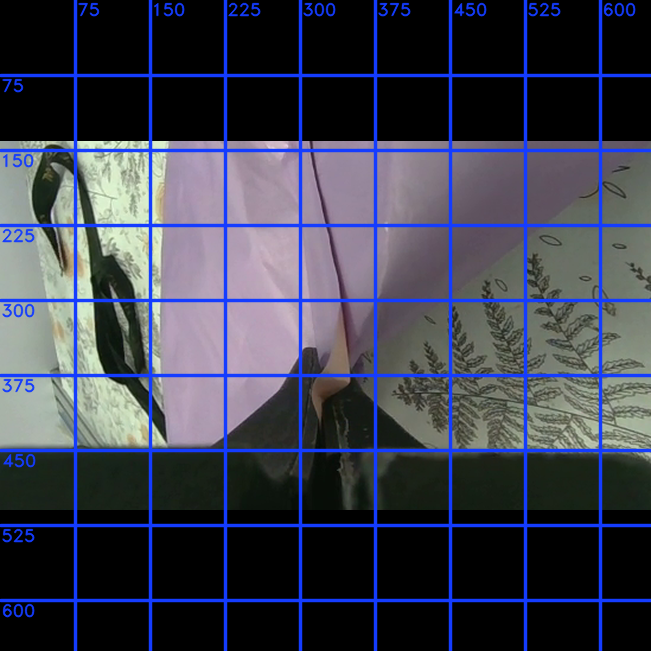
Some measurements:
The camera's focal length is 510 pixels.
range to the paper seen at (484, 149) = 12.0 cm.
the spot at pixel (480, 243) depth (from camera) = 13.8 cm.
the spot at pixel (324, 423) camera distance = 9.3 cm.
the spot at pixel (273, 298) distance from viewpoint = 16.2 cm.
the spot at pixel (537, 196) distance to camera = 13.2 cm.
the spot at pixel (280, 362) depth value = 16.5 cm.
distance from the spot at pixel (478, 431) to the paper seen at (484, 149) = 11.2 cm.
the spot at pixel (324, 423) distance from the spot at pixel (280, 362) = 7.3 cm.
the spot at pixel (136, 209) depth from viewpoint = 37.4 cm.
